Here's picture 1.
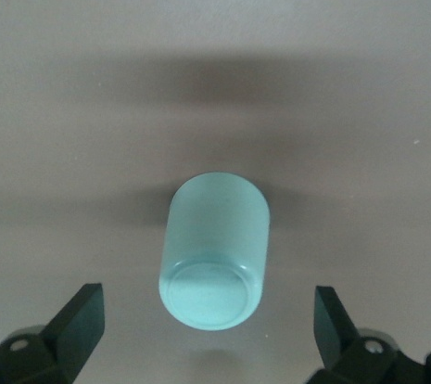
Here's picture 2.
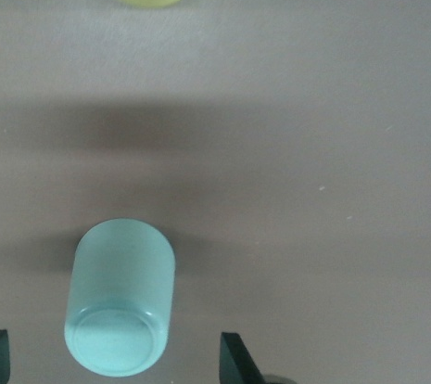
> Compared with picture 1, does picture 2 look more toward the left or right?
right
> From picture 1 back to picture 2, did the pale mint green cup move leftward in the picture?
yes
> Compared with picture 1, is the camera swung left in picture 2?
no
